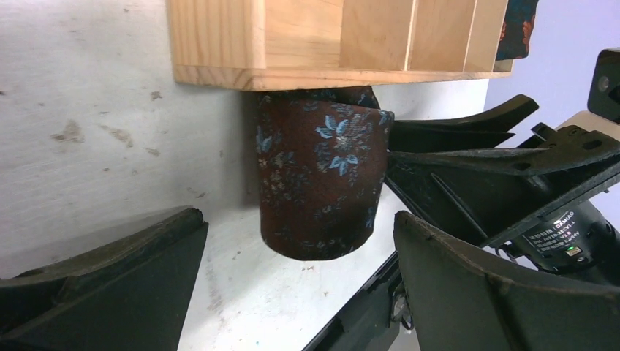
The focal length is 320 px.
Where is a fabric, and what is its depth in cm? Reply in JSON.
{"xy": [324, 126], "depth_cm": 12.9}
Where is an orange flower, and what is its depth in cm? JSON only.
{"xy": [528, 25], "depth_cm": 34.6}
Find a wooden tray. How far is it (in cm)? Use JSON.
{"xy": [251, 44], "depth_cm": 9.6}
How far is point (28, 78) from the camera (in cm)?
9.5
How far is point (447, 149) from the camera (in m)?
0.252
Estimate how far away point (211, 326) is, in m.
0.179
